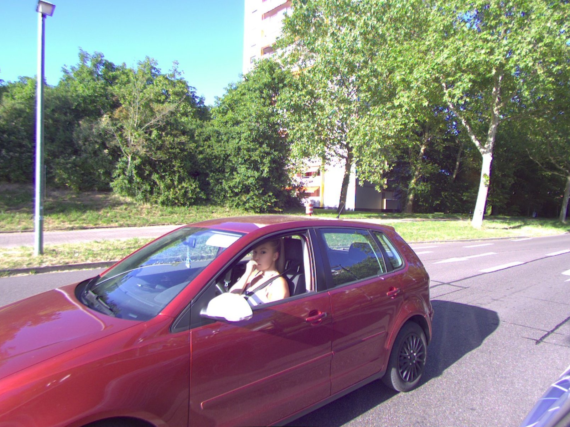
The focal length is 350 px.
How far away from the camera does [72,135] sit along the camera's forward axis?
19699 millimetres

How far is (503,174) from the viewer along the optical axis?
4391 centimetres

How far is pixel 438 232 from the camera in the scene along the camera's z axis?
18.6 meters

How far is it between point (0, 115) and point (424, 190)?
3584cm

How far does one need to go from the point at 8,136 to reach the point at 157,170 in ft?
24.7

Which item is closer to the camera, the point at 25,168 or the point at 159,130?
the point at 25,168

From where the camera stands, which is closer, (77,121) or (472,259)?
(472,259)

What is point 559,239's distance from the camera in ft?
62.6

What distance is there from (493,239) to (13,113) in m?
27.2

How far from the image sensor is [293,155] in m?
21.3

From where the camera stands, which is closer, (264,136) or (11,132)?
(11,132)

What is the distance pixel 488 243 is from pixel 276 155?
13.2 metres

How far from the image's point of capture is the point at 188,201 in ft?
66.6

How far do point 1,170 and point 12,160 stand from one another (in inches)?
28.6

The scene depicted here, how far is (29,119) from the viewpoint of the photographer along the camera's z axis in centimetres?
1815

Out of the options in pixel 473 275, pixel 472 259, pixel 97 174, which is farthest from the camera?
pixel 97 174

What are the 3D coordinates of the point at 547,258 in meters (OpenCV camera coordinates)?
(8.60, 1.42, 11.77)

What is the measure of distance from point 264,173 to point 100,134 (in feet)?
32.1

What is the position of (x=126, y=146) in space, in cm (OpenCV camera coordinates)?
(-937, -382, 2071)

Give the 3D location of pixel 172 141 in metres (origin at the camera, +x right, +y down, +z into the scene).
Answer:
(-6.32, -3.91, 19.70)

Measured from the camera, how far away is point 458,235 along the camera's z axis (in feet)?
60.9

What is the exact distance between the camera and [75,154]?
19.3 m

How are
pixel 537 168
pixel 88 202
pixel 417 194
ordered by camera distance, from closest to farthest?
pixel 88 202 → pixel 417 194 → pixel 537 168
